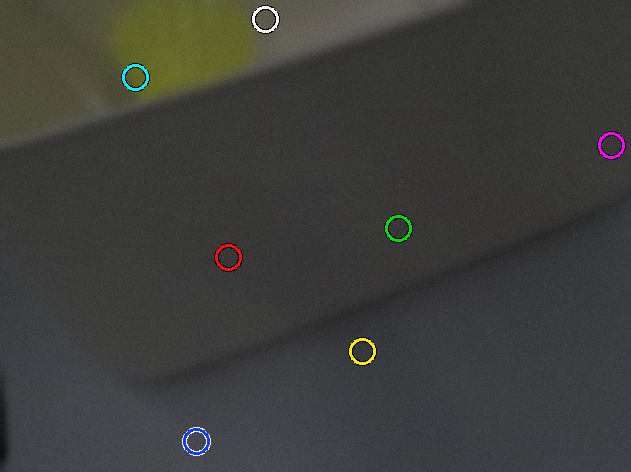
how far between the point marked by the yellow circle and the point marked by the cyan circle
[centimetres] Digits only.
15.8

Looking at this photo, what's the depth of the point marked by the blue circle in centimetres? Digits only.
28.5

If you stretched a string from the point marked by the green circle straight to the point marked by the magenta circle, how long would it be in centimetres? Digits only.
8.4

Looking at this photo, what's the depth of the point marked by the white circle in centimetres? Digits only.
39.0

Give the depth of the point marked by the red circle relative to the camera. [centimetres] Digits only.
23.9

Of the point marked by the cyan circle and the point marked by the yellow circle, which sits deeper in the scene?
point marked by the cyan circle

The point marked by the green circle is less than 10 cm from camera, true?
no

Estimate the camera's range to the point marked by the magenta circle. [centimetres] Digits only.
28.1

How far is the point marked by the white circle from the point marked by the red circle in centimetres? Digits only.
18.9

